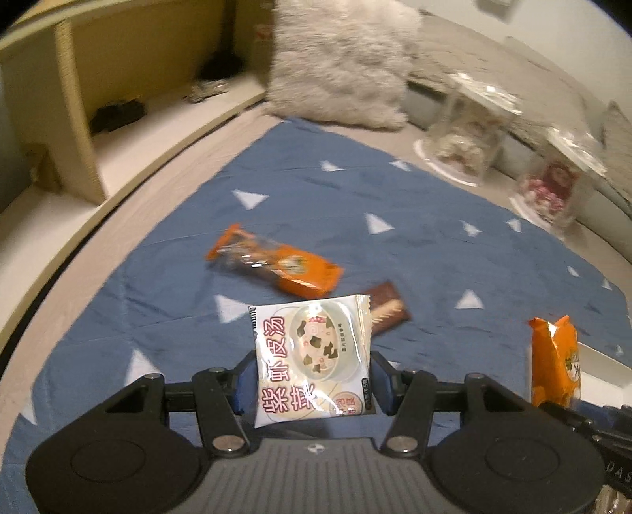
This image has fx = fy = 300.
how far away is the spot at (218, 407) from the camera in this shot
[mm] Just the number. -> 77
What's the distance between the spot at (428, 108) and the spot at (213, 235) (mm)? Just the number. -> 694
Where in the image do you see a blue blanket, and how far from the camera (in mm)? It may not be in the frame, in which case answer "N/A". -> (395, 245), 396 mm
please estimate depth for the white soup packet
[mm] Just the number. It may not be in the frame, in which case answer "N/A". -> 136
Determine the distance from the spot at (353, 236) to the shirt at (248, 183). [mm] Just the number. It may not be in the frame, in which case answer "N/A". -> N/A
